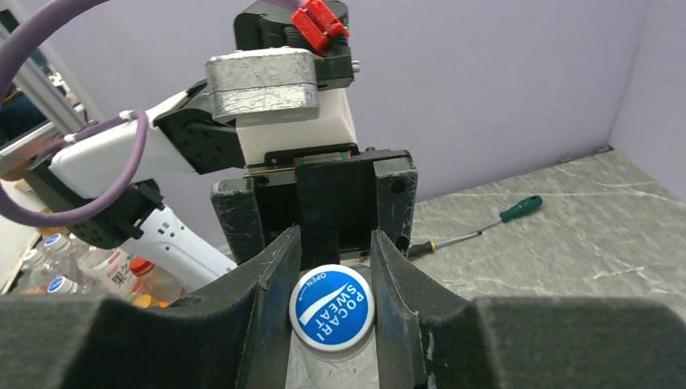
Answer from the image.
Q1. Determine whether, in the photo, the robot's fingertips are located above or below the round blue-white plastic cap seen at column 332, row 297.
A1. above

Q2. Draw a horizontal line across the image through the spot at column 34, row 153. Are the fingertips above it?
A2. no

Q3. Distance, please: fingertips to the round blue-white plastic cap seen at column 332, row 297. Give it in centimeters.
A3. 4

